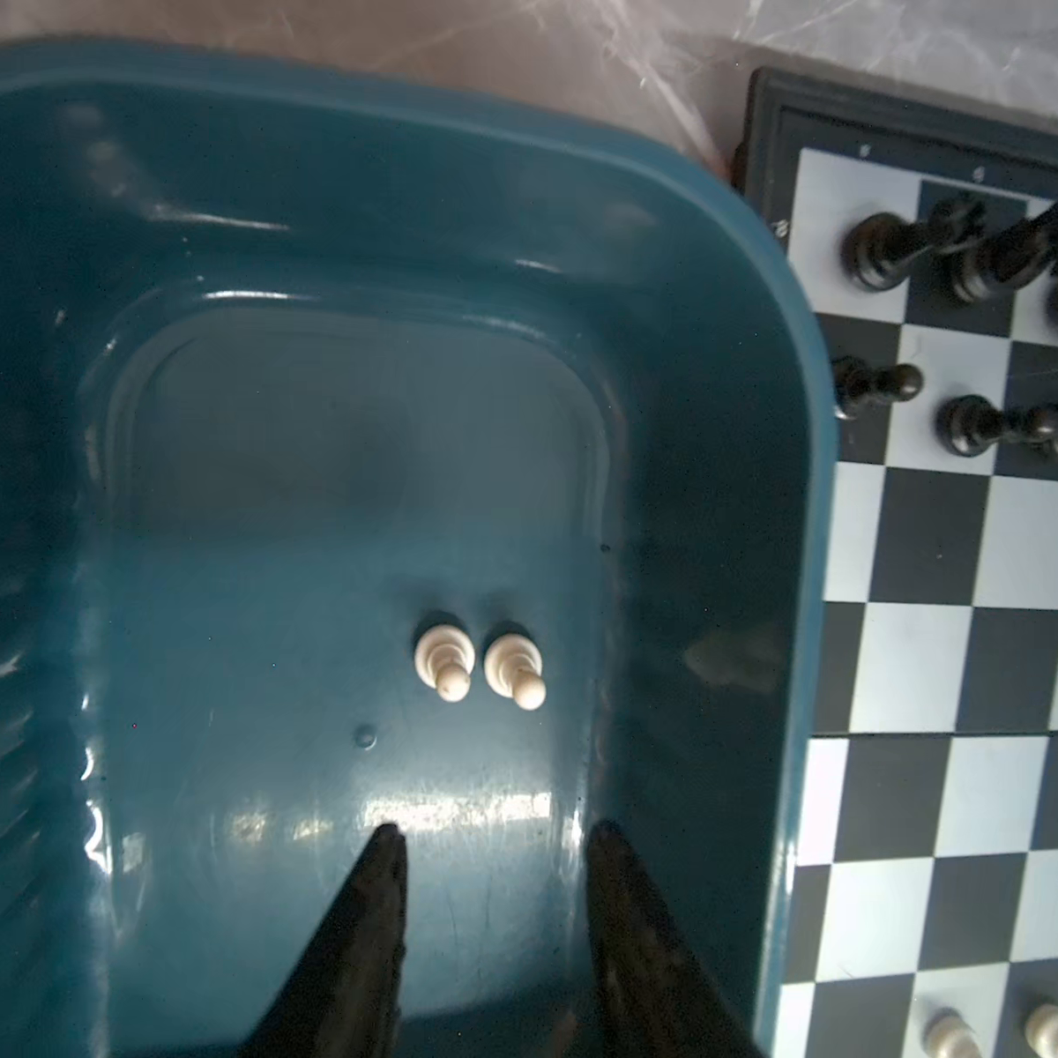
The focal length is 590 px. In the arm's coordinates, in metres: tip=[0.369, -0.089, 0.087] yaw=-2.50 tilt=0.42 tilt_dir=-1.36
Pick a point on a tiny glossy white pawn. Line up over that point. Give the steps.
Tiny glossy white pawn: at (510, 659)
Spot straight below the gripper: (444, 696)
Error right in the picture ~ 0.017 m
Error up in the picture ~ 0.011 m
Picture right, in the arm's axes = (cos(yaw), sin(yaw)) = (cos(-2.50), sin(-2.50)) = (-0.801, -0.598)
Picture up, in the arm's axes = (-sin(yaw), cos(yaw)) = (0.598, -0.801)
Move = error right * picture right + error up * picture up = 0.017 * (-0.801, -0.598) + 0.011 * (0.598, -0.801) = (-0.007, -0.019) m
Target = tip + move = (0.369, -0.089) + (-0.007, -0.019) = (0.362, -0.108) m
Distance to move = sqrt((-0.007)**2 + (-0.019)**2) = 0.02025 m
Lined up before the move (within 0.02 m)? 0.02025 >= 0.02, so no
